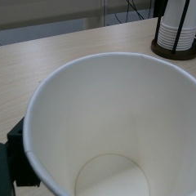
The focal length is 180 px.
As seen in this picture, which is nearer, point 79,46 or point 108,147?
point 108,147

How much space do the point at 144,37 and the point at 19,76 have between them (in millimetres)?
322

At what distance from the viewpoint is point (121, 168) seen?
0.129m

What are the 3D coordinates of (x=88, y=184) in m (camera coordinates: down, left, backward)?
(0.059, 0.006, -0.120)

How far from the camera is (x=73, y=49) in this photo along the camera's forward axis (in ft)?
1.356

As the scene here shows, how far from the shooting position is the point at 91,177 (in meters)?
0.125

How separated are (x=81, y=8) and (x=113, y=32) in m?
1.222

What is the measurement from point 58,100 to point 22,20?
155.3cm

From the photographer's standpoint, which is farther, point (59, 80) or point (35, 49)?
point (35, 49)

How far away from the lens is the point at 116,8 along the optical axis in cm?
165.8

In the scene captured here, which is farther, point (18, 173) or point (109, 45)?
point (109, 45)

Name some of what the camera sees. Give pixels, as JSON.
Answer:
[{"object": "cup", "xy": [125, 122]}]

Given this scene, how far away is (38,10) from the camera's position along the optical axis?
140.3cm

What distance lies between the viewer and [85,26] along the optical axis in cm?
207.0

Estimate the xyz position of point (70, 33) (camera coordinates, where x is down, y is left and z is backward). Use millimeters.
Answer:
(-176, 75, -487)

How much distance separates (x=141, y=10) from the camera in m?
1.766

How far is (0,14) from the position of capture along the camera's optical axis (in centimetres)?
130.2
